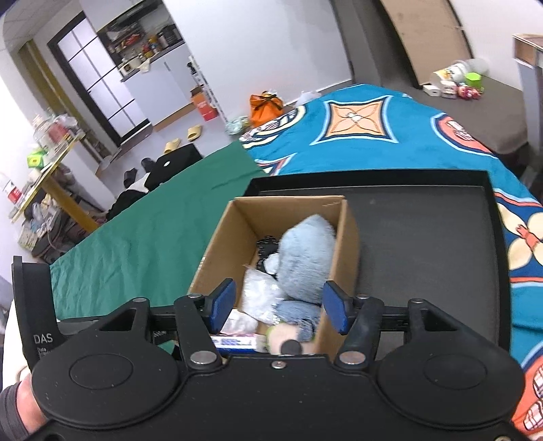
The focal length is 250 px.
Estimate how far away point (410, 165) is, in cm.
38.9
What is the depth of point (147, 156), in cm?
216.8
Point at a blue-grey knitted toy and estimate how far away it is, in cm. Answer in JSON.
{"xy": [306, 247], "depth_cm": 25.7}
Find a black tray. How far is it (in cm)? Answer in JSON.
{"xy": [432, 242], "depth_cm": 29.1}
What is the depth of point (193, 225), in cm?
50.8
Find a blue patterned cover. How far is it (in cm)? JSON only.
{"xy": [362, 126], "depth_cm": 49.9}
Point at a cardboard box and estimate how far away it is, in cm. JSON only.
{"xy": [247, 219], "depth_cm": 35.3}
